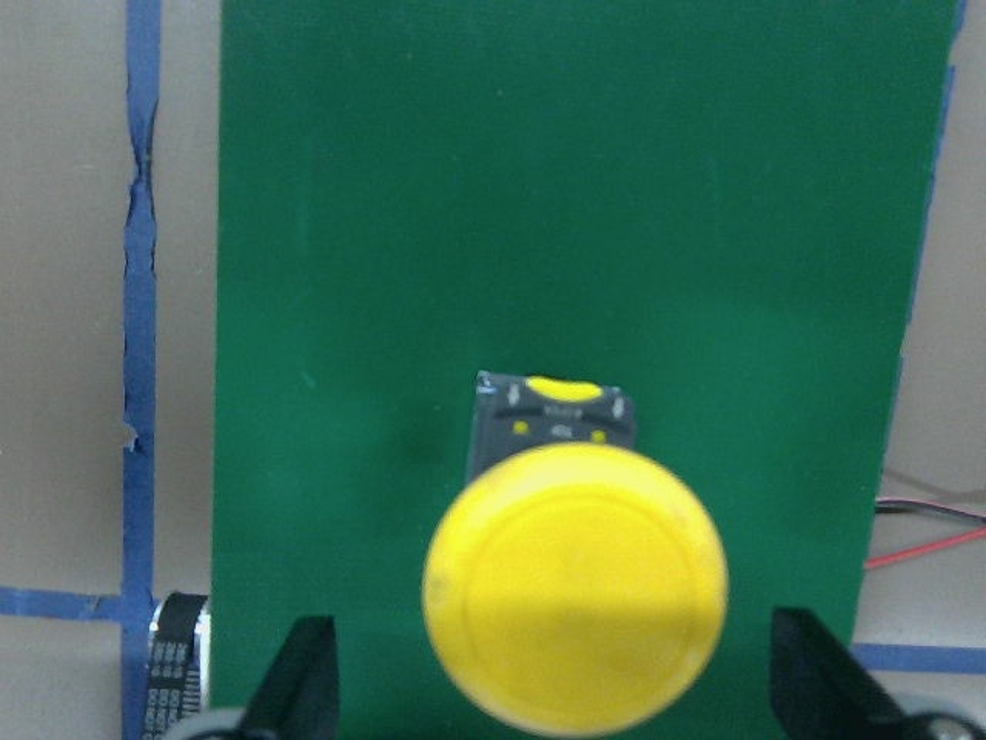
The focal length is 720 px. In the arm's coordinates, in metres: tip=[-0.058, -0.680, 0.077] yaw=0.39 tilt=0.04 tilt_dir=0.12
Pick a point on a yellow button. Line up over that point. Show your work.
Yellow button: pixel (573, 589)
Going straight down, the gripper lands at: (548, 628)
Error right in the image: about 0.002 m
Error up in the image: about 0.021 m
Image right, in the arm's axes = (cos(yaw), sin(yaw)) = (cos(0.39), sin(0.39)) = (0.925, 0.380)
Image up, in the arm's axes = (-sin(yaw), cos(yaw)) = (-0.380, 0.925)
Move = error right * image right + error up * image up = 0.002 * (0.925, 0.380) + 0.021 * (-0.380, 0.925) = (-0.006, 0.020) m
Target = tip + move = (-0.058, -0.680) + (-0.006, 0.020) = (-0.064, -0.660) m
Length of the move = sqrt((-0.006)^2 + 0.020^2) = 0.021 m
Lined up before moving (within 0.02 m)? 0.021 >= 0.02, so no
